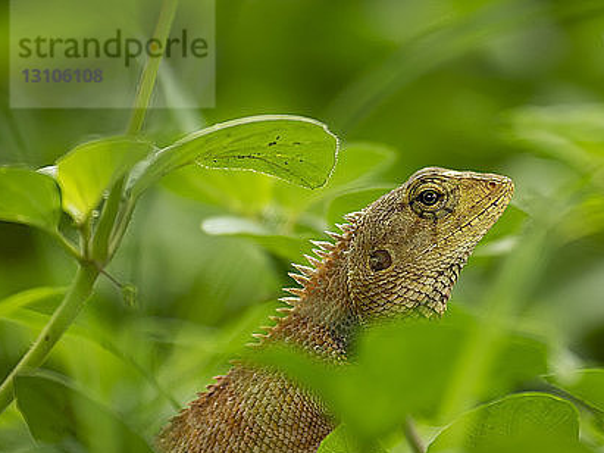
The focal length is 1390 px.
[request] How long do you think the broad green leaf at (403, 369) is?
[reply] approximately 2.1in
